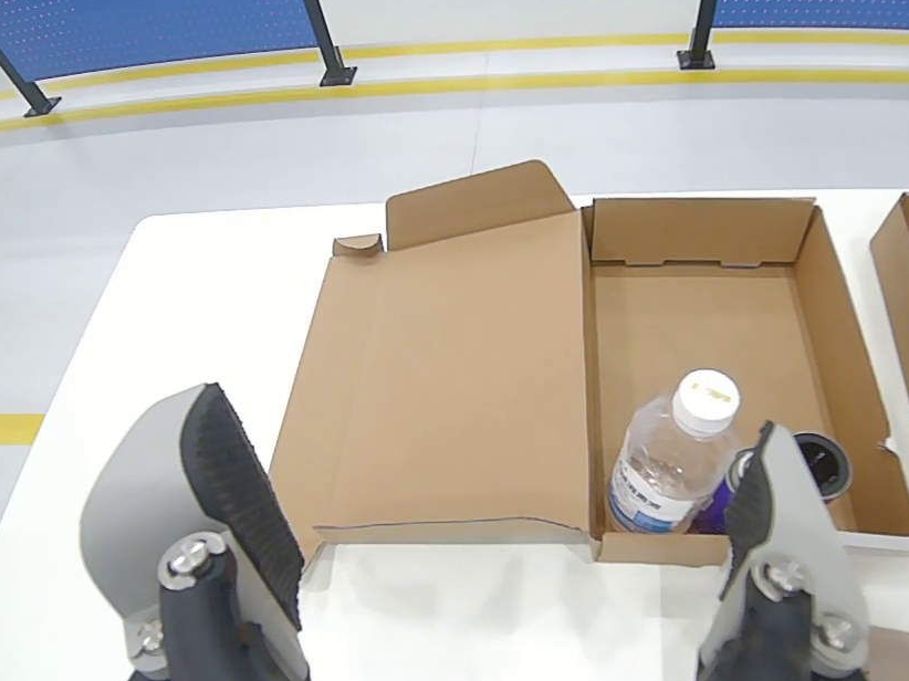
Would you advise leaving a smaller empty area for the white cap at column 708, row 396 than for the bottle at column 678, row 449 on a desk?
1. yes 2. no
1
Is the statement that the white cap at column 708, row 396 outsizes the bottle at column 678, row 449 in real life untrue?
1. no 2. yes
2
